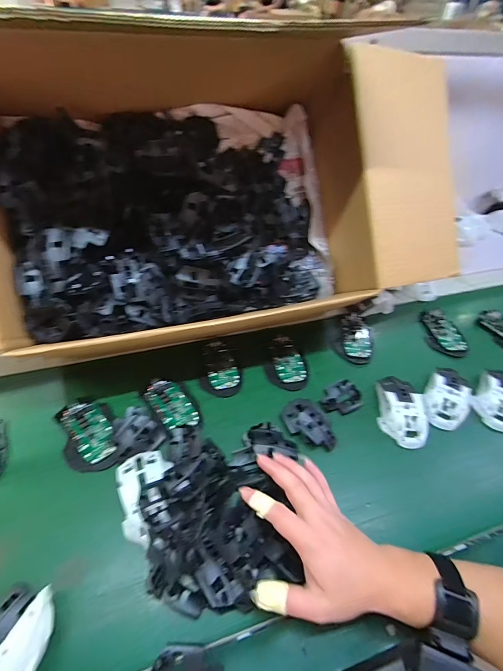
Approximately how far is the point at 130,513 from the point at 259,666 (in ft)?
0.641

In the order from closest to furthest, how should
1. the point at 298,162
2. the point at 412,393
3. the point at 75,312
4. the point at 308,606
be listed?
1. the point at 308,606
2. the point at 75,312
3. the point at 412,393
4. the point at 298,162

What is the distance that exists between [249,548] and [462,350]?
0.493 meters

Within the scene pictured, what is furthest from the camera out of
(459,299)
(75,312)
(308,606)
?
(459,299)

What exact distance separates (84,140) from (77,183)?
0.062 m

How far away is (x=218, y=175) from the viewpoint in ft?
1.713

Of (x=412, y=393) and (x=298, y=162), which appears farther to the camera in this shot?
(x=298, y=162)

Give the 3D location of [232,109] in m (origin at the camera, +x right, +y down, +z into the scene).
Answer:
(-0.031, -0.382, 0.553)

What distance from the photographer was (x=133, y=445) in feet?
1.416

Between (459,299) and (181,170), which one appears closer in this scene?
(181,170)

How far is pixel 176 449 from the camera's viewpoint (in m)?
0.448

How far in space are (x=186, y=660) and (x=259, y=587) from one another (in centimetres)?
9.6

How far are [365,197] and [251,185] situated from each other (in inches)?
7.52

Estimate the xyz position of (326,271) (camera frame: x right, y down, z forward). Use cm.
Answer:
(13.6, -11.6, 58.8)

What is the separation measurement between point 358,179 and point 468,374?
38.2cm

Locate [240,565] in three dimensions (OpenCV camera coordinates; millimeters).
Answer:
(-12, 246, 350)

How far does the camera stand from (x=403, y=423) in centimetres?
47.5

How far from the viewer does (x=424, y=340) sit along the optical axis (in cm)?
63.1

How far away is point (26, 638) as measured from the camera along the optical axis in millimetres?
284

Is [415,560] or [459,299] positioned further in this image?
[459,299]

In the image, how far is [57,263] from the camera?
41.3cm

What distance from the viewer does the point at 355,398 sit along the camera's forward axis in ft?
1.693

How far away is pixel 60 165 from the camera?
1.479ft
